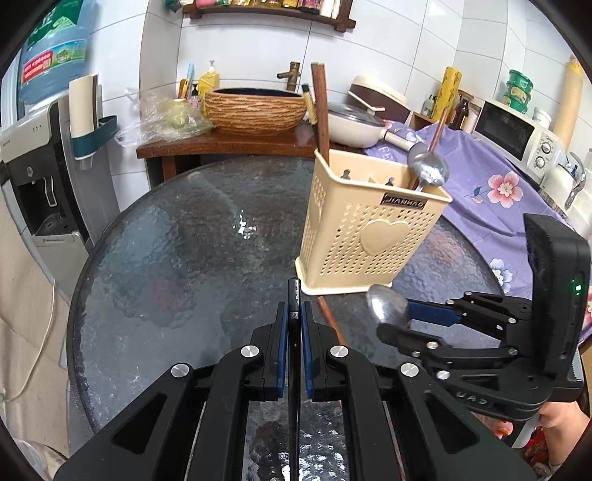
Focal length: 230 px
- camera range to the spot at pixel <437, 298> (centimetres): 30.3
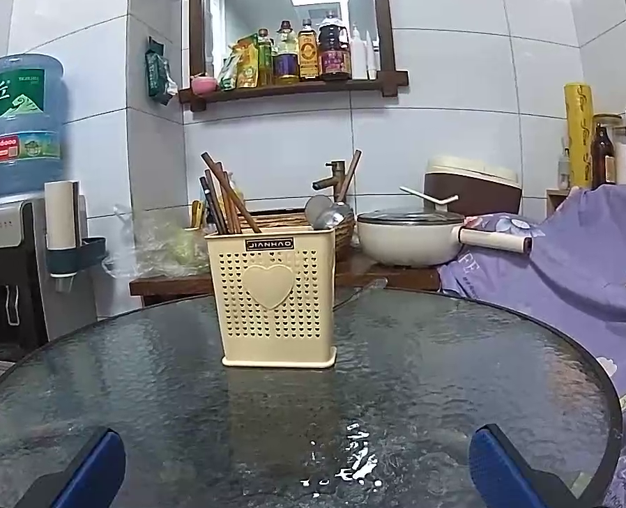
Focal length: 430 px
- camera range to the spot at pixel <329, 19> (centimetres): 127.3
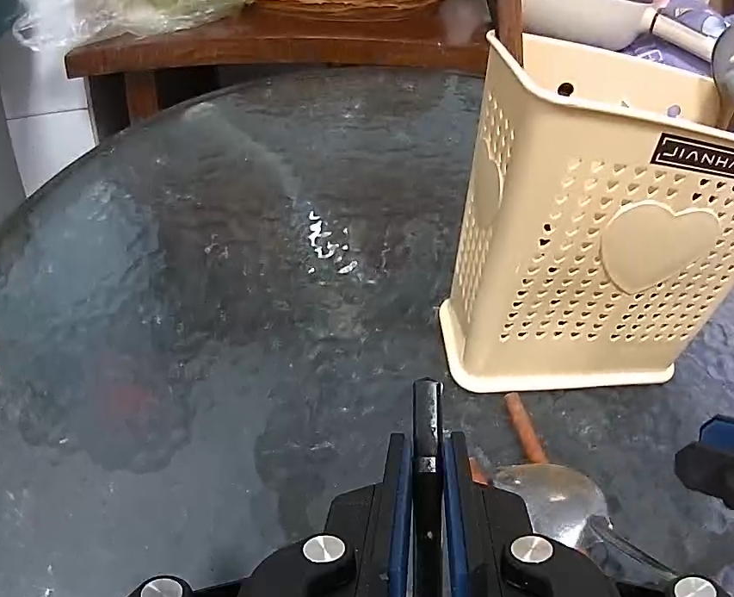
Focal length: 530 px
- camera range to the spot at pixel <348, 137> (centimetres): 43.4
